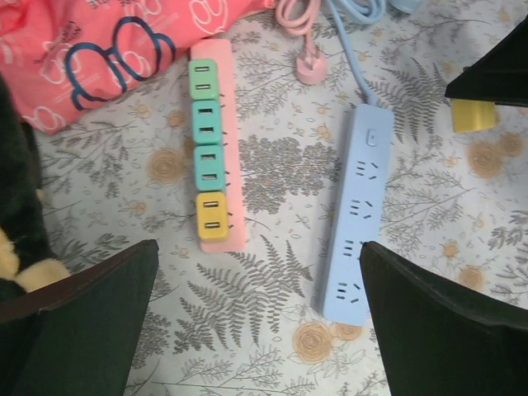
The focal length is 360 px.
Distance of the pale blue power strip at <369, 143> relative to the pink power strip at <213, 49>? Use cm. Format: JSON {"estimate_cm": 19.5}
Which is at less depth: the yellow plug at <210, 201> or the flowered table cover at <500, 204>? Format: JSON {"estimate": "yellow plug"}
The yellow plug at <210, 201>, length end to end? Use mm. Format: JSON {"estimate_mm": 42}
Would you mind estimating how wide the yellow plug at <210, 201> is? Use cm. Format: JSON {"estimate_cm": 2.6}
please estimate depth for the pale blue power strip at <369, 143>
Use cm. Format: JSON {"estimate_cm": 37.2}
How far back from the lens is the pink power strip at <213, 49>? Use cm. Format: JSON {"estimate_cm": 37.9}
